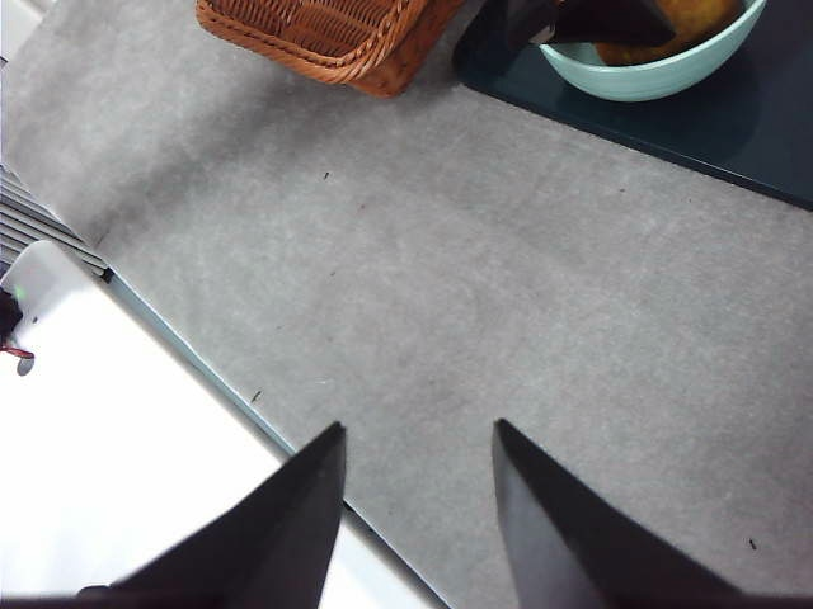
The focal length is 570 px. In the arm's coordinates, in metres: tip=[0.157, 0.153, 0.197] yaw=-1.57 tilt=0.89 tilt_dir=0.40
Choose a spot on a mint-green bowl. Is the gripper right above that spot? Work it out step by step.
Mint-green bowl: at (658, 79)
Where the gripper would land: (574, 509)
Error right in the picture ≈ 0.068 m
Error up in the picture ≈ 0.184 m
Picture right, in the arm's axes = (cos(yaw), sin(yaw)) = (cos(-1.57), sin(-1.57)) = (0.001, -1.000)
Picture up, in the arm's axes = (-sin(yaw), cos(yaw)) = (1.000, 0.001)
Move = error right × picture right + error up × picture up = 0.068 × (0.001, -1.000) + 0.184 × (1.000, 0.001) = (0.184, -0.068) m
Goal = tip + move = (0.157, 0.153) + (0.184, -0.068) = (0.341, 0.085) m
Length of the move = √(0.184² + (-0.068)²) = 0.196 m
Lined up (within 0.02 m)? 0.196 ≥ 0.02, so no
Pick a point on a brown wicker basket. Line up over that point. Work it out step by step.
Brown wicker basket: at (371, 45)
Where the gripper would land: (574, 509)
Error right in the picture ≈ -0.075 m
Error up in the picture ≈ 0.248 m
Picture right, in the arm's axes = (cos(yaw), sin(yaw)) = (cos(-1.57), sin(-1.57)) = (0.001, -1.000)
Picture up, in the arm's axes = (-sin(yaw), cos(yaw)) = (1.000, 0.001)
Move = error right × picture right + error up × picture up = -0.075 × (0.001, -1.000) + 0.248 × (1.000, 0.001) = (0.248, 0.075) m
Goal = tip + move = (0.157, 0.153) + (0.248, 0.075) = (0.405, 0.228) m
Length of the move = √(0.248² + 0.075²) = 0.259 m
Lined up before moving (within 0.02 m)? 0.259 ≥ 0.02, so no
